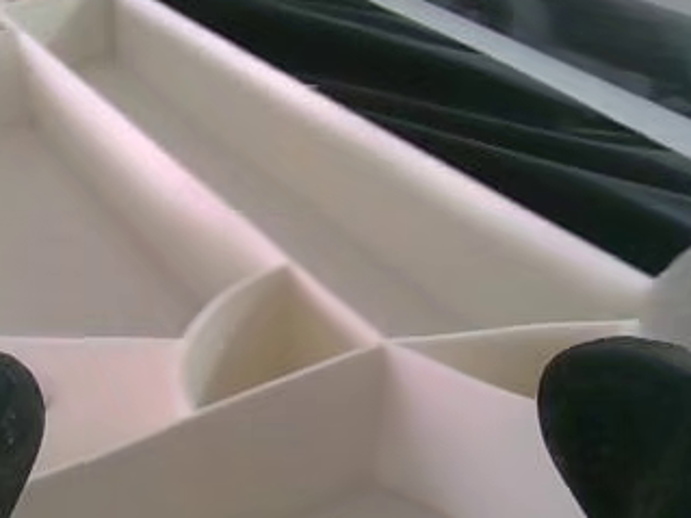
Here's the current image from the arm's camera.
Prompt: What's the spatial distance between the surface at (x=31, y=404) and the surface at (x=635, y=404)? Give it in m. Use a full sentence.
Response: The segment joining the surface at (x=31, y=404) and the surface at (x=635, y=404) has a length of 0.063 m.

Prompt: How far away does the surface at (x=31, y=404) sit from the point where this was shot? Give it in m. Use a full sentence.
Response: The photo places the surface at (x=31, y=404) at a depth of 0.094 m.

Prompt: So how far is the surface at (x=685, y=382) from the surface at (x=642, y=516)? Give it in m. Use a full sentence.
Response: Measured in 3D, the distance from the surface at (x=685, y=382) to the surface at (x=642, y=516) is 0.014 m.

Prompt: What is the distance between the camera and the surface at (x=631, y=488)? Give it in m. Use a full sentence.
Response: In camera coordinates, the surface at (x=631, y=488) has a depth of 0.088 m.

